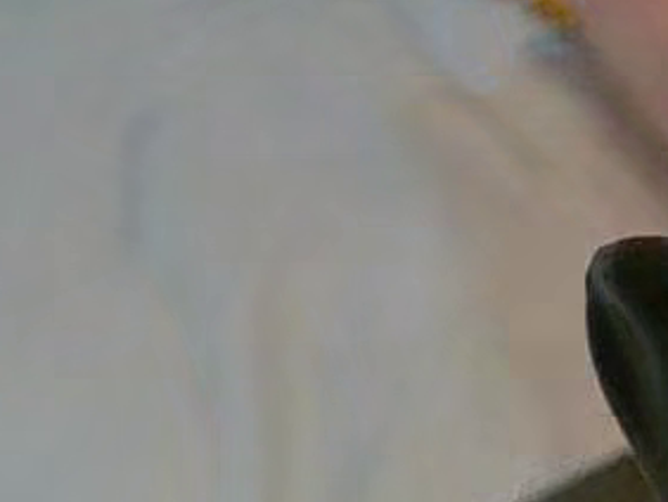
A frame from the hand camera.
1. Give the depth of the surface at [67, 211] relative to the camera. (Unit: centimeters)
That's 47.1 cm.
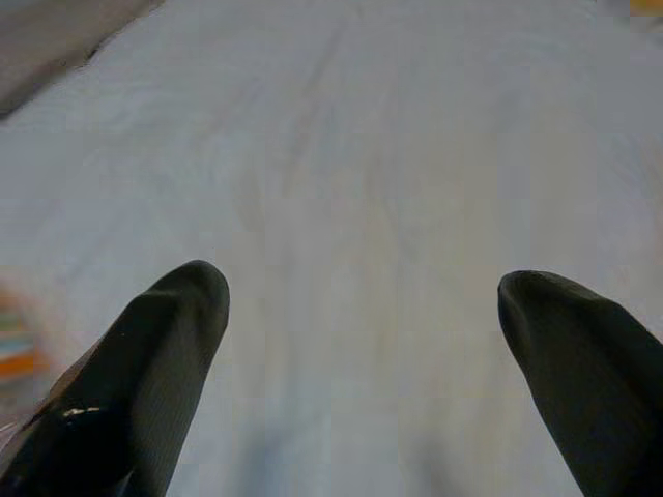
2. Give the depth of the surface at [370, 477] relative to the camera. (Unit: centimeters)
That's 21.1 cm.
